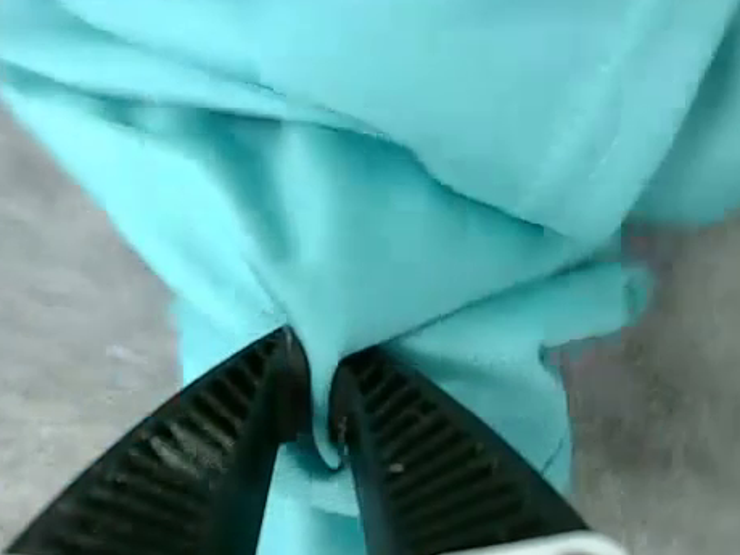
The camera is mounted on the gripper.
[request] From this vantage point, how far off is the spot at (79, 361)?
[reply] About 0.249 meters.
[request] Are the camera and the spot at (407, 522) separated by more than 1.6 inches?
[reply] yes
